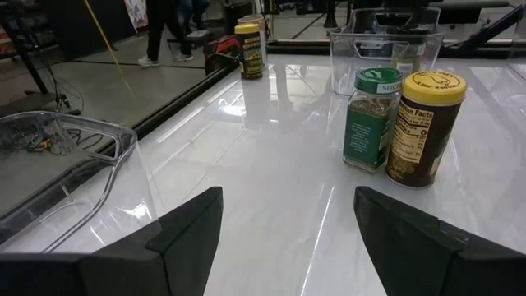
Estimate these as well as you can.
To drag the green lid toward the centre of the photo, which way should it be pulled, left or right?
Left
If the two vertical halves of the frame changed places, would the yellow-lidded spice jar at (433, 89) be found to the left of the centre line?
Yes
